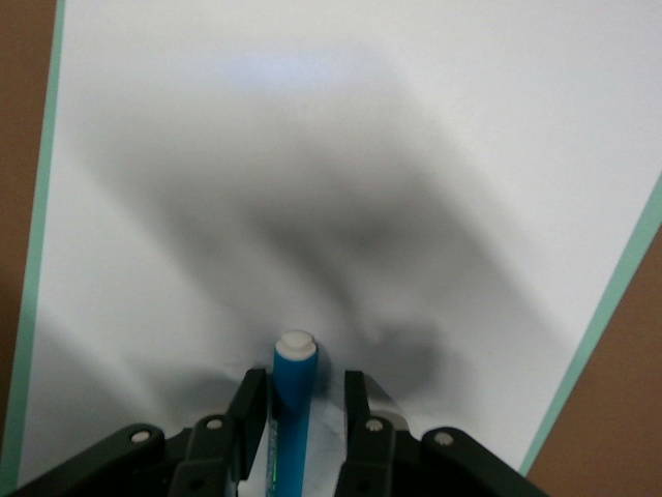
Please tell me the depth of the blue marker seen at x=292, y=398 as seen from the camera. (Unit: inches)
About 6.0 in from the camera.
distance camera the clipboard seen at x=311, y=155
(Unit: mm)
About 142 mm.
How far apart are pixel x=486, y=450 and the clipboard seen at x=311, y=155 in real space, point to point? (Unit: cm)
My estimate is 10.6 cm.
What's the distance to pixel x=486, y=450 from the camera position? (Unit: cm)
Its depth is about 10.5 cm.
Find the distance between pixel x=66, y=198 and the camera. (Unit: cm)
15.0 cm or so.
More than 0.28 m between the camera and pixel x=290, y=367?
No
